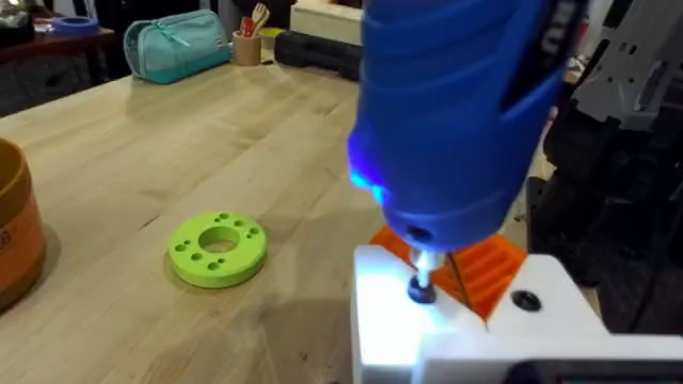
Prompt: Does the point at 186,175 or the point at 435,21 sit farther from the camera?
Response: the point at 186,175

Prompt: what's the gap in depth from the point at 30,330 to the point at 173,51
Response: around 38.8cm

Prompt: Would you say the point at 572,177 or the point at 199,17 is farther from the camera?
Response: the point at 199,17

Prompt: Work out how far the point at 271,65 is from the camera's viewpoint.
Response: around 84.2cm

Prompt: Find the real distance, not the image one, between the point at 199,17 and the point at 30,330.
Response: around 63.9cm

